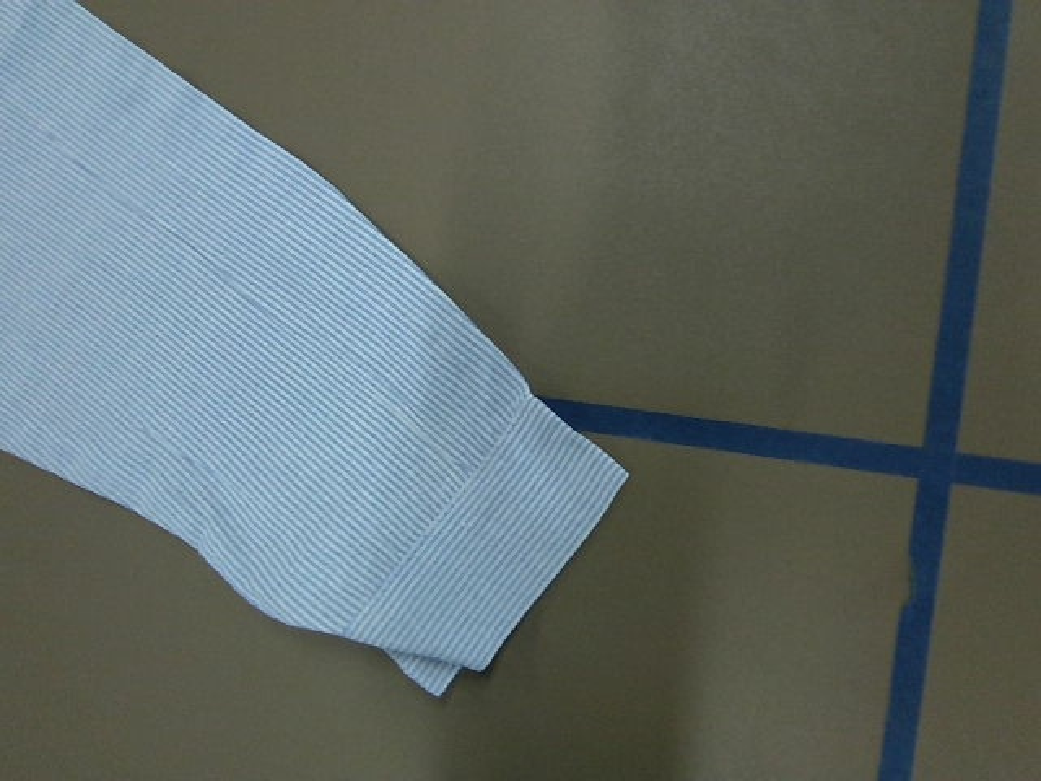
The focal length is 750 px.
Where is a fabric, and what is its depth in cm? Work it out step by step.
Position in the image: (230, 358)
Edges: (127, 507), (344, 198)
Apparent span = √((344 − 127)² + (507 − 198)²) = 378 px
Physical span ≈ 14.3 cm
Depth = focal length × physical span ÷ apparent span = 750 × 14.3 ÷ 378 = 28.4 cm
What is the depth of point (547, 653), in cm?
25.8
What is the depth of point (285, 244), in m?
0.275
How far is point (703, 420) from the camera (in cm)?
25.2
